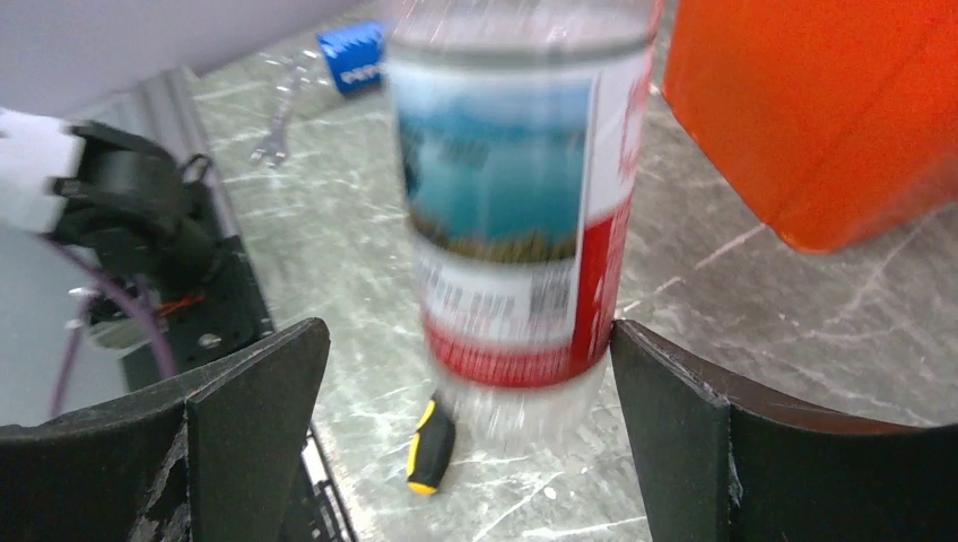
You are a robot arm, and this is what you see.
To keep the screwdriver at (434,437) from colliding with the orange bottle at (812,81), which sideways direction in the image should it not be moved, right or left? right
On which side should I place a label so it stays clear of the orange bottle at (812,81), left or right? left
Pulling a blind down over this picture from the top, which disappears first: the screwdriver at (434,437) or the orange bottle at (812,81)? the orange bottle
